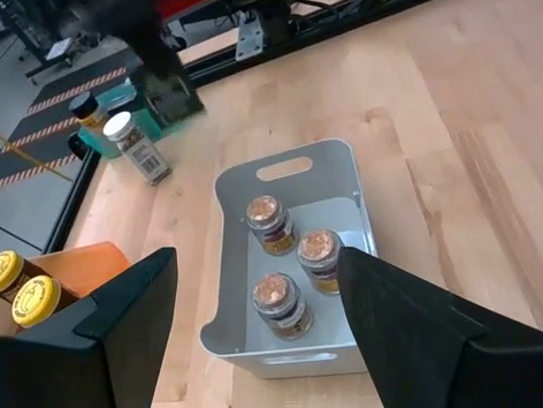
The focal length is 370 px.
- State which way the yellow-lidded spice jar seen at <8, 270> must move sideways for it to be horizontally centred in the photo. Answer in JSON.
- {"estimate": "right"}
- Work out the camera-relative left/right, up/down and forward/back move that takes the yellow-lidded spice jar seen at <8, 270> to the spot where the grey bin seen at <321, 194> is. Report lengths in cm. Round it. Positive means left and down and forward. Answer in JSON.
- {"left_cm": -34, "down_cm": -8, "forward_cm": 0}
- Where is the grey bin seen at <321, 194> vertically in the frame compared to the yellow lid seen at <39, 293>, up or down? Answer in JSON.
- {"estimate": "up"}
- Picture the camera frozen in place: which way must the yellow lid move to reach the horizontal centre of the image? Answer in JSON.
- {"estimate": "right"}
